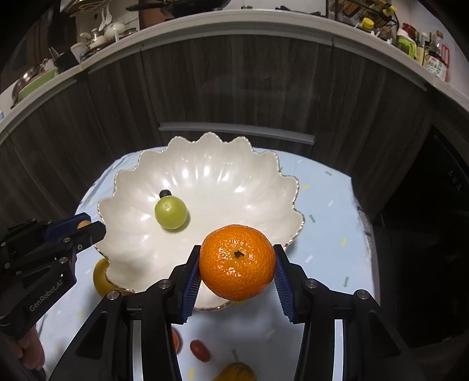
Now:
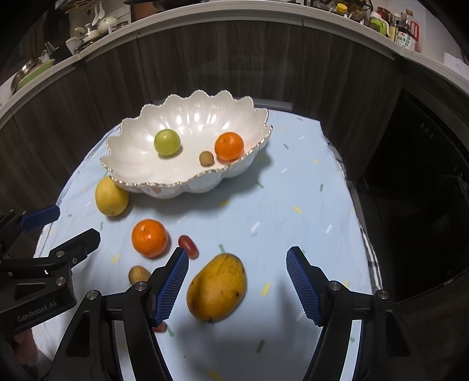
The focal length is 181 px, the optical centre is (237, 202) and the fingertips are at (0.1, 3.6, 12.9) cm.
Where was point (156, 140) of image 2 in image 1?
[157, 210]
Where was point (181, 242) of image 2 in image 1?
[192, 347]
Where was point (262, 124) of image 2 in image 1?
[289, 199]
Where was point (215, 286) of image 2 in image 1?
out of view
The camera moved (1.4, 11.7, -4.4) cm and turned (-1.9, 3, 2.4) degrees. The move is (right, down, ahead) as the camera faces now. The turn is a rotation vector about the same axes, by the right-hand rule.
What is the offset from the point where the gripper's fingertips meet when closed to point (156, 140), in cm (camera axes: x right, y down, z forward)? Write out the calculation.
Match in image 1: (157, 210)
Lens distortion: too large to triangulate
Depth ≈ 27.5 cm
Right of the camera ≈ -13.9 cm
Down from the camera ≈ -10.6 cm
Offset = (right, down, depth) - fingertips = (-13.9, -10.6, 27.5) - (0.1, 3.6, 12.9) = (-14.0, -14.2, 14.6) cm
Between the fingers? no
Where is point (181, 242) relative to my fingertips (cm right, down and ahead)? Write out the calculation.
Match in image 1: (192, 347)
Lens distortion: too large to triangulate
Depth ≈ 19.8 cm
Right of the camera ≈ -6.5 cm
Down from the camera ≈ 4.6 cm
Offset = (right, down, depth) - fingertips = (-6.5, 4.6, 19.8) - (0.1, 3.6, 12.9) = (-6.6, 1.0, 6.9) cm
Between the fingers? no
